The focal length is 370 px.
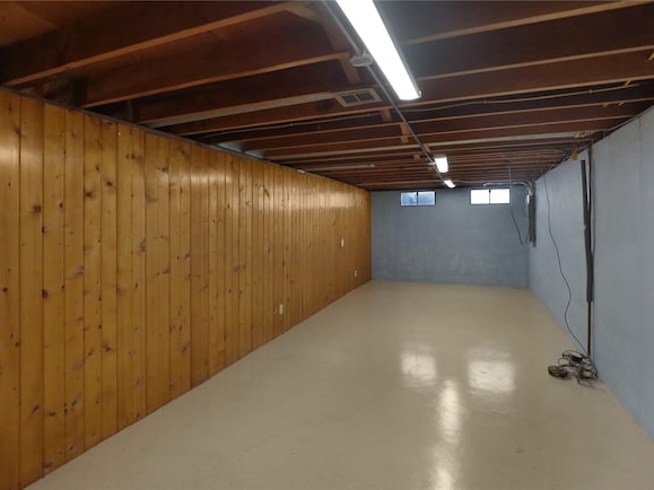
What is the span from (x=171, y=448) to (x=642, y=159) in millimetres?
3658

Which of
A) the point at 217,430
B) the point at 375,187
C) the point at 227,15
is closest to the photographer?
the point at 227,15

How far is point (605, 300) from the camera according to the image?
311cm

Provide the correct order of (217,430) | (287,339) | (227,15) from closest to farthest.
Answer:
(227,15) < (217,430) < (287,339)

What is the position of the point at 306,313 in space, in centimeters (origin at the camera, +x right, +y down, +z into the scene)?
(-30, 102, 552)

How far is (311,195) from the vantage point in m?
5.63

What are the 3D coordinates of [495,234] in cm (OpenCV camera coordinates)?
(372, -24, 804)

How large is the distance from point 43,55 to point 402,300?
595 centimetres

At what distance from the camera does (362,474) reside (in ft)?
6.82

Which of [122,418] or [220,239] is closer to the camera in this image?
[122,418]

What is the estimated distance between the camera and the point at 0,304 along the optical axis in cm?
193

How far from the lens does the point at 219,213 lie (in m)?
3.56

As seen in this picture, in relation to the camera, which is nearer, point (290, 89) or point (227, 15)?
point (227, 15)

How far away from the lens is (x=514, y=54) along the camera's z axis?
179cm

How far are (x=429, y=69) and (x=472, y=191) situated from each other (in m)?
6.84

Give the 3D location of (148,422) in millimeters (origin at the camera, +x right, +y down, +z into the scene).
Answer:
(-1290, 1288, 2702)

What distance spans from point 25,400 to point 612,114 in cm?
417

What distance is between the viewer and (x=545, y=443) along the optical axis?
2321 mm

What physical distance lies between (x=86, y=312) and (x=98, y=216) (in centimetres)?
62

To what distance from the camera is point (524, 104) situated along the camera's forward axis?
262 cm

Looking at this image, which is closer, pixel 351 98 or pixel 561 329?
pixel 351 98

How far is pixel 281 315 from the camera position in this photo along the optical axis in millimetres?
4795

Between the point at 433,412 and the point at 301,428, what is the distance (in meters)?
0.99
